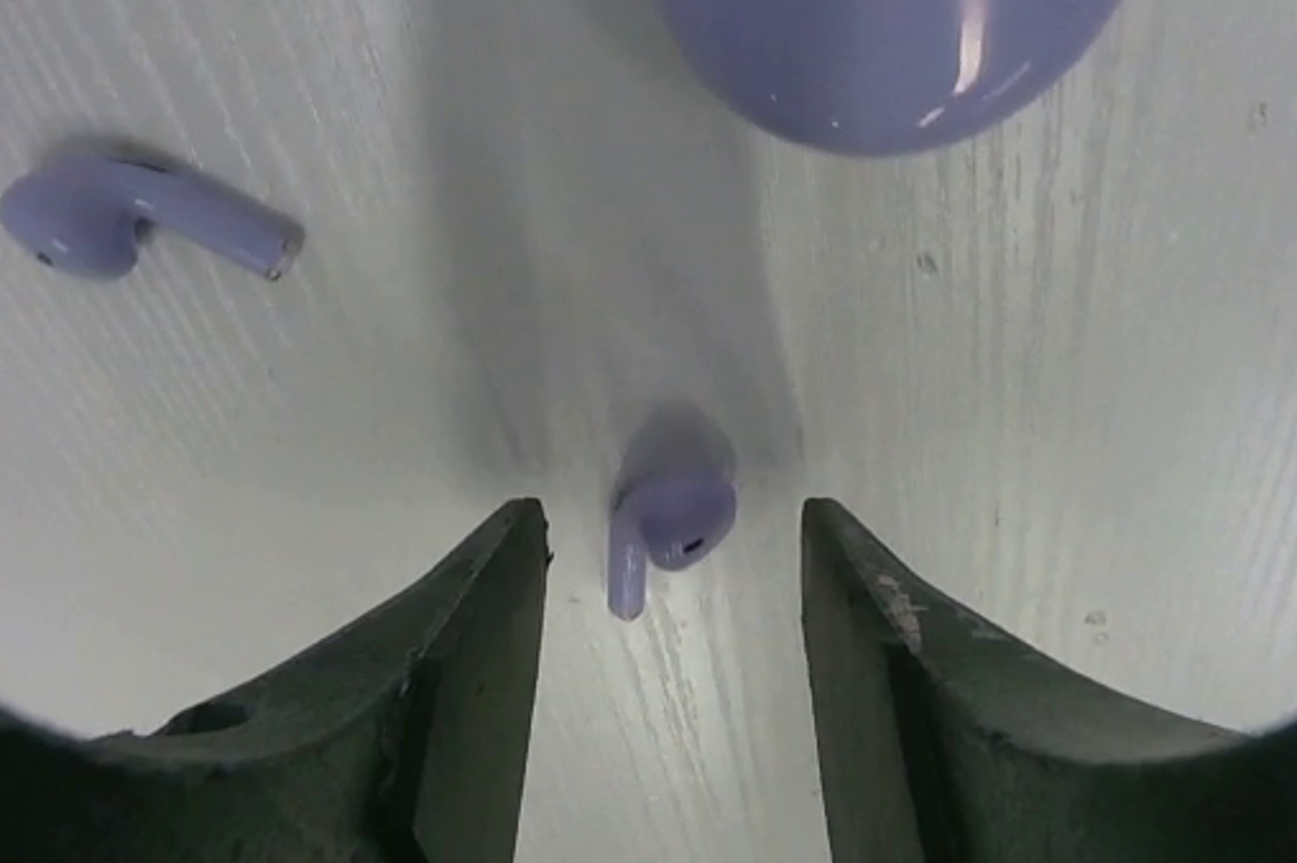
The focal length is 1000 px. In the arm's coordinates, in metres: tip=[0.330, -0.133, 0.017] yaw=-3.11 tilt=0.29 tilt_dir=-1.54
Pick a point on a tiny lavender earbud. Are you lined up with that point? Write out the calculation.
Tiny lavender earbud: pixel (82, 210)
Going straight down, the gripper lands at: (668, 514)
Error right in the image ~ -0.069 m
Error up in the image ~ 0.051 m
Image right, in the arm's axes = (cos(yaw), sin(yaw)) = (cos(-3.11), sin(-3.11)) = (-1.000, -0.032)
Image up, in the arm's axes = (-sin(yaw), cos(yaw)) = (0.032, -1.000)
Move = error right * image right + error up * image up = -0.069 * (-1.000, -0.032) + 0.051 * (0.032, -1.000) = (0.071, -0.049) m
Goal = tip + move = (0.330, -0.133) + (0.071, -0.049) = (0.401, -0.182) m
Distance to move = sqrt(0.071**2 + (-0.049)**2) = 0.086 m
Lined up (within 0.02 m)? 0.086 >= 0.02, so no
